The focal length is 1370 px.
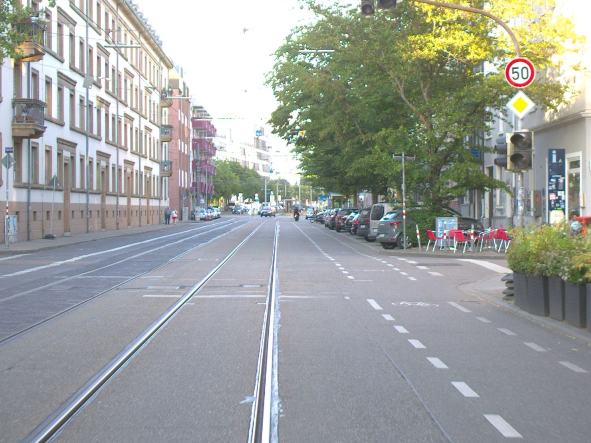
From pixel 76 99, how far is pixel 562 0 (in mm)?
25715

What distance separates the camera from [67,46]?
64.4 meters

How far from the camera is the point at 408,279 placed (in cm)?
2622

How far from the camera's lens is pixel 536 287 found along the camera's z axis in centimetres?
2192

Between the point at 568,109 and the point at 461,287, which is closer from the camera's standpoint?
the point at 461,287

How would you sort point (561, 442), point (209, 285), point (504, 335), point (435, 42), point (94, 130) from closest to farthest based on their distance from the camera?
point (561, 442)
point (504, 335)
point (209, 285)
point (435, 42)
point (94, 130)

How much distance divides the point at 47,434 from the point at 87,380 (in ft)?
8.16

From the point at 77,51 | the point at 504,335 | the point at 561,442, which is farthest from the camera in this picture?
the point at 77,51

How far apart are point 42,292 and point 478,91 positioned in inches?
1102

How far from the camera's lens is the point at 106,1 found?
7874cm

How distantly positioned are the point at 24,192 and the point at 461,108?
1540 cm

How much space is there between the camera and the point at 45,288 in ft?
73.0

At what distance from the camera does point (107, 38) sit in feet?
257

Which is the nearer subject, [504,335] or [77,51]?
[504,335]

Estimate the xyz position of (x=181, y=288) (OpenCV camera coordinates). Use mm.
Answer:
(-1846, 1084, 22182)

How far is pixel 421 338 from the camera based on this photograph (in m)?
14.6

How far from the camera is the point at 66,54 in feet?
210

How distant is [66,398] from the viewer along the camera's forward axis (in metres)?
10.0

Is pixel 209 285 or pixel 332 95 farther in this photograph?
pixel 332 95

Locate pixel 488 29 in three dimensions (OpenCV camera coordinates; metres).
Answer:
(6.26, -6.17, 44.26)

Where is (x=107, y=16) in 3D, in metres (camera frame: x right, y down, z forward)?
(-10.74, -11.57, 77.92)

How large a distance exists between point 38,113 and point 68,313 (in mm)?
38749

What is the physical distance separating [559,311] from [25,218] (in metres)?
31.6
